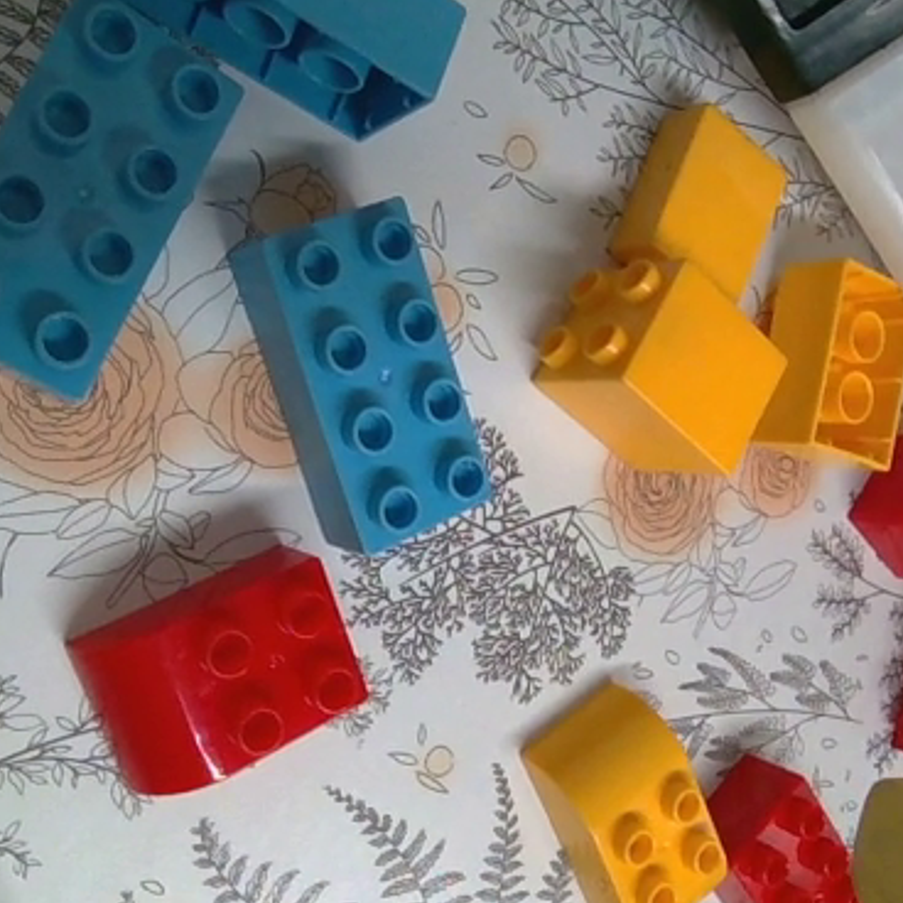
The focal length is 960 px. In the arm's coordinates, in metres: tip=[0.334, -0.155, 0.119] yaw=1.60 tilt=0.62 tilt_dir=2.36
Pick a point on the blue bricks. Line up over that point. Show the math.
Blue bricks: pixel (359, 369)
Going straight down, the gripper lands at: (154, 660)
Gap right in the image ≈ 0.038 m
Gap up in the image ≈ 0.052 m
Image right, in the arm's axes = (cos(yaw), sin(yaw)) = (cos(1.60), sin(1.60)) = (-0.029, 1.000)
Image up, in the arm's axes = (-sin(yaw), cos(yaw)) = (-1.000, -0.029)
Move = gap right × image right + gap up × image up = 0.038 × (-0.029, 1.000) + 0.052 × (-1.000, -0.029) = (-0.053, 0.036) m
New position = tip + move = (0.334, -0.155) + (-0.053, 0.036) = (0.281, -0.119) m
Distance to move = √((-0.053)² + 0.036²) = 0.064 m
Lined up before moving (within 0.02 m)? 0.064 ≥ 0.02, so no
